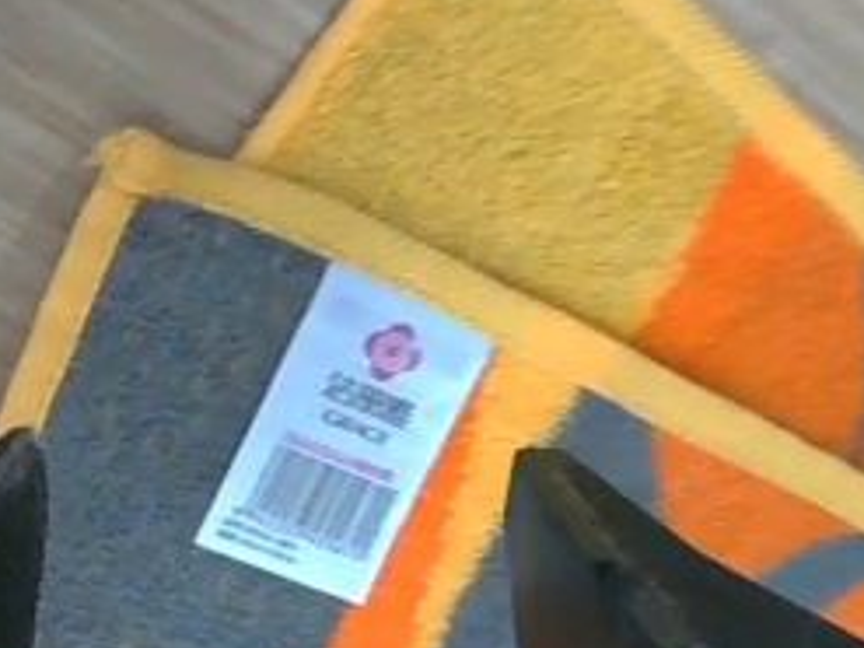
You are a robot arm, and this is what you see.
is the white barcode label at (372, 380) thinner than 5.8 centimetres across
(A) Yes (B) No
(A)
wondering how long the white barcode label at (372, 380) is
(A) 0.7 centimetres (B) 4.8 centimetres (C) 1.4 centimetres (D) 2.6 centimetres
(B)
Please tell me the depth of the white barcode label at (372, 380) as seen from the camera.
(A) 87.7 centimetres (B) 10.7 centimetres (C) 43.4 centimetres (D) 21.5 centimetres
(D)
